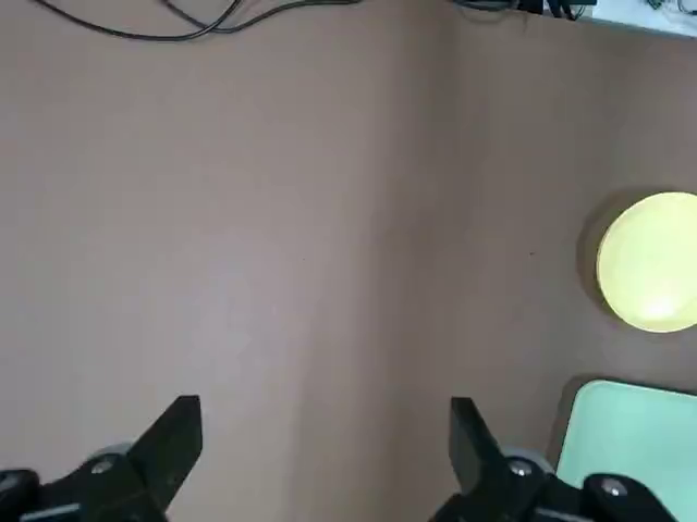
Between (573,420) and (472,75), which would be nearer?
(472,75)

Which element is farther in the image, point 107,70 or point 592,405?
point 592,405

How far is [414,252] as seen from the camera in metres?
0.558

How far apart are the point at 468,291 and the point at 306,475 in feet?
1.109

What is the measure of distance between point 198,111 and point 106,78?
0.395 feet

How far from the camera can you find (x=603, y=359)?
1.906 feet

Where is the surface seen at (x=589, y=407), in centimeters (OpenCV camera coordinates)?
(33.4, 19.6, 58.5)

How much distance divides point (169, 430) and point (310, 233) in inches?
17.43

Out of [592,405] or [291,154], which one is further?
[592,405]

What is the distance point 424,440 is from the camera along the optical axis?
1.915 ft

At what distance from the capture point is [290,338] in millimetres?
563

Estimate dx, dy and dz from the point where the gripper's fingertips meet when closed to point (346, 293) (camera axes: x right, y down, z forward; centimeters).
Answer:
(0.4, -1.6, 40.4)

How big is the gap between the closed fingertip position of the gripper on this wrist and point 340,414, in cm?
44.7

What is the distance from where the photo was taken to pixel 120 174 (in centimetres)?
53.5

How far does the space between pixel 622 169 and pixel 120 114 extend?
65.4cm

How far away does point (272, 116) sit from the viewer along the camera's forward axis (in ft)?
1.755

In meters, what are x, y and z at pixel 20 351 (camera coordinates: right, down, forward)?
(-0.436, 0.112, 0.553)

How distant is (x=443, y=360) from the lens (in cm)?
57.4

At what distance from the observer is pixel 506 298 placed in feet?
1.863

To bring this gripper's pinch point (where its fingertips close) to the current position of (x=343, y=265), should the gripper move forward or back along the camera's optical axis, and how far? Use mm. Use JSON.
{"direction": "forward", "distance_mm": 400}

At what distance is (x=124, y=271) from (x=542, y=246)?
1.812 ft

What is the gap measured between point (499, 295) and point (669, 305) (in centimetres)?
23.4

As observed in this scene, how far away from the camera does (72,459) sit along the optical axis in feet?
1.873

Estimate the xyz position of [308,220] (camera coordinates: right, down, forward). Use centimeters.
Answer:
(-5.4, -6.1, 54.9)

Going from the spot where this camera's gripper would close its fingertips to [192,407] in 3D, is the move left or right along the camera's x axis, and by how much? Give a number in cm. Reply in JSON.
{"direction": "left", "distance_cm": 4.2}
